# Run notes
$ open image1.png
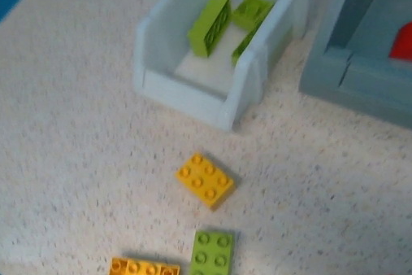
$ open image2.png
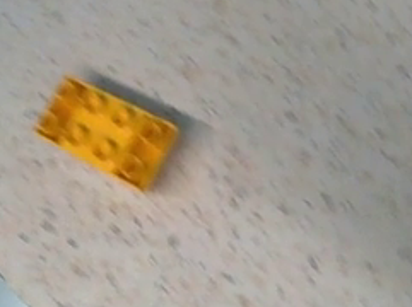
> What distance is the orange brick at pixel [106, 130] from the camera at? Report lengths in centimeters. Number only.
29.1
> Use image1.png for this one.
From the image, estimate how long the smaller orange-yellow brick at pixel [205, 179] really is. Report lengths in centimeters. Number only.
4.9
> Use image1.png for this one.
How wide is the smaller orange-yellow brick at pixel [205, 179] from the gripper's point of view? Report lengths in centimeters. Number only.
3.2
